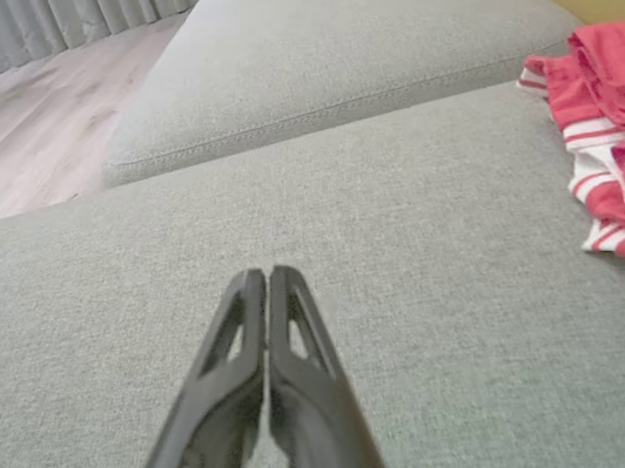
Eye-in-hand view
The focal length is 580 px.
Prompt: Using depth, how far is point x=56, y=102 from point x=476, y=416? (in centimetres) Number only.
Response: 257.9

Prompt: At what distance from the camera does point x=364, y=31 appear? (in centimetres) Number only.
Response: 64.5

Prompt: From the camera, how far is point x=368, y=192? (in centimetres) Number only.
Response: 30.5

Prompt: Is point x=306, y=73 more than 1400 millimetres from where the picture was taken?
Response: Nope.

